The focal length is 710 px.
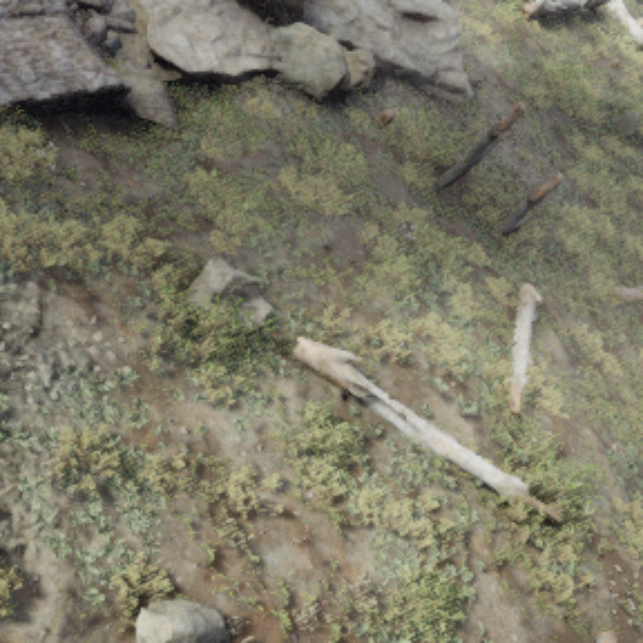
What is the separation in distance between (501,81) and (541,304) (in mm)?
10326

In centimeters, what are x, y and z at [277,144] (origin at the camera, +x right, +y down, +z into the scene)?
(-96, -339, 1484)

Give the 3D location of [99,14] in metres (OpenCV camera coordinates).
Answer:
(-4.24, -5.62, 14.00)

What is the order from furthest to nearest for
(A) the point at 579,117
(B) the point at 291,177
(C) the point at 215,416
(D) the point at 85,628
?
1. (A) the point at 579,117
2. (B) the point at 291,177
3. (C) the point at 215,416
4. (D) the point at 85,628

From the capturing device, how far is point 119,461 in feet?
28.2

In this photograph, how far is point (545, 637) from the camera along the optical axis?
392 inches

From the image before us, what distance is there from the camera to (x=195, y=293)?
10891mm

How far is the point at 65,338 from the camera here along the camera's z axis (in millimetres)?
9304

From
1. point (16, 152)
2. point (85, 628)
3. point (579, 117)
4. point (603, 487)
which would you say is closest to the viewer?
point (85, 628)

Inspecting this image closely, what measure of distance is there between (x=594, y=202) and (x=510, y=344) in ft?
30.7

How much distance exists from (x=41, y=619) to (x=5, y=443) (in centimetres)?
209

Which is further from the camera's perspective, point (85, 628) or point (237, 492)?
point (237, 492)

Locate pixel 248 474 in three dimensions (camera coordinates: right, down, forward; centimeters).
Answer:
(-101, 210, 944)

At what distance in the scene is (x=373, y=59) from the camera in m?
18.0

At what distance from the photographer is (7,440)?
7845mm

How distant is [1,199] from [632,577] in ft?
36.1

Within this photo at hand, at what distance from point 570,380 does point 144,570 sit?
32.5 feet

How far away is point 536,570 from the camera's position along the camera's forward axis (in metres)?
10.5

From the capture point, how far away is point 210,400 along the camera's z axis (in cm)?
986

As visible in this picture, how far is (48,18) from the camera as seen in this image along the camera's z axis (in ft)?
41.1

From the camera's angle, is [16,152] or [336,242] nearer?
[16,152]

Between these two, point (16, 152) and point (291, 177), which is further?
point (291, 177)

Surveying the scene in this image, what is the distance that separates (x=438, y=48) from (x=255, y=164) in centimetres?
853
